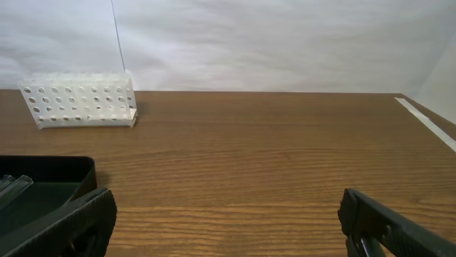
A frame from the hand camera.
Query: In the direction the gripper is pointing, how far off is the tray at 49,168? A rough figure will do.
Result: approximately 152 mm
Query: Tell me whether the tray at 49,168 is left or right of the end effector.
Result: left
